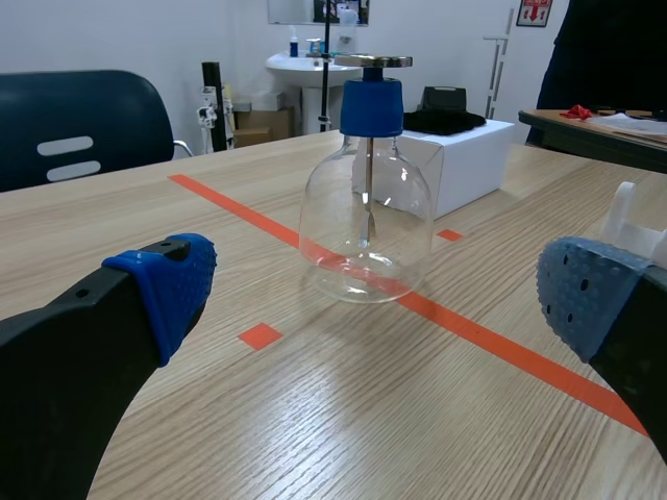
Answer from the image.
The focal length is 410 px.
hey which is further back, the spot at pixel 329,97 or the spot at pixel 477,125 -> the spot at pixel 329,97
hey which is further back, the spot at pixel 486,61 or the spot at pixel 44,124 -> the spot at pixel 486,61
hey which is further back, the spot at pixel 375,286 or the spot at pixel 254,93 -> the spot at pixel 254,93
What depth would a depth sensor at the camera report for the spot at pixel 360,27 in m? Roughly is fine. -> 2.3 m
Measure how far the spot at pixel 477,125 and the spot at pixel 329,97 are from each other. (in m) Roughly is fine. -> 2.1 m
